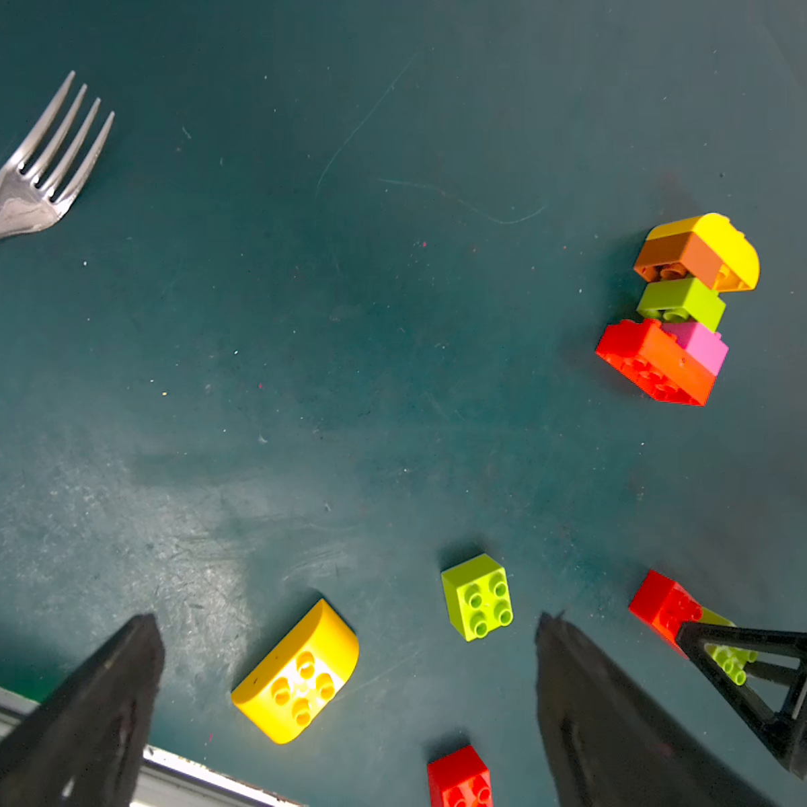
I need the distance from the fingertips to the fork at <29, 203>. In centimeters, please.
approx 21 cm
In the wrist camera image, what side-to-side and up-down translation aligns the tool tip with the yellow round-topped plastic brick at <302, 674> (centimeters)?
Shift it 2 cm left and 13 cm down.
Work out how far left or right the lime green brick at <477, 595> is from the claw. In centimeters, please.
7 cm right, approximately.
